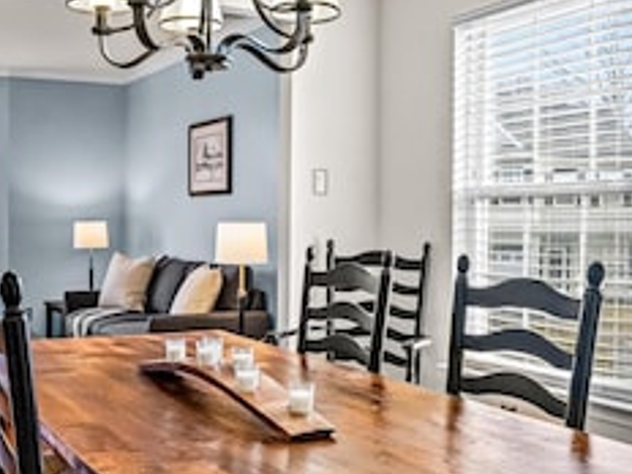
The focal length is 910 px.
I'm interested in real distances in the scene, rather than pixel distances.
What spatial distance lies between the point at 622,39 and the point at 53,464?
235 cm

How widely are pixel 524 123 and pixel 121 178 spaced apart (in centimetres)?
501

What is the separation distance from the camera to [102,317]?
5883 millimetres

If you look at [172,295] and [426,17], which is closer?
[426,17]

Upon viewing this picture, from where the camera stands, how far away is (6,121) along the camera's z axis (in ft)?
24.5

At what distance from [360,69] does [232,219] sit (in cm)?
192

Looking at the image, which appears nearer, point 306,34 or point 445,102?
point 306,34

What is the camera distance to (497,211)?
3.81m

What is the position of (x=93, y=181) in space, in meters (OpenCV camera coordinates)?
(-1.99, -0.50, 7.88)

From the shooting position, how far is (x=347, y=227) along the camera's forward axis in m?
4.36

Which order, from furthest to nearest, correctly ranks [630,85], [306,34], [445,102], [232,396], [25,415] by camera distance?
[445,102] > [630,85] > [306,34] > [232,396] > [25,415]

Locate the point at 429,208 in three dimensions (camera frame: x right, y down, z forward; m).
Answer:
(0.48, -0.13, 4.12)

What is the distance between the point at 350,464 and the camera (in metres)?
1.58

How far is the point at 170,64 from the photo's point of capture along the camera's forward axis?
6.97 metres

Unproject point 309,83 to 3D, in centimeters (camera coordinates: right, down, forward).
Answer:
(-5, -71, 425)

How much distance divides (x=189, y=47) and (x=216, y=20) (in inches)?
4.6

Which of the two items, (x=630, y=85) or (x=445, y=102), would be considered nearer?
(x=630, y=85)

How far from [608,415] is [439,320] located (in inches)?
38.6

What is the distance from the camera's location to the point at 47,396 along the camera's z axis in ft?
6.57

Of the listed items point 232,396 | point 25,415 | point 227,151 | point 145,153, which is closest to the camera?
point 25,415

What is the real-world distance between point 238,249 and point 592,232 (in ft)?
7.24

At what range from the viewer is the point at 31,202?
7.60 m

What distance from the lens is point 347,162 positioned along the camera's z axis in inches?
171
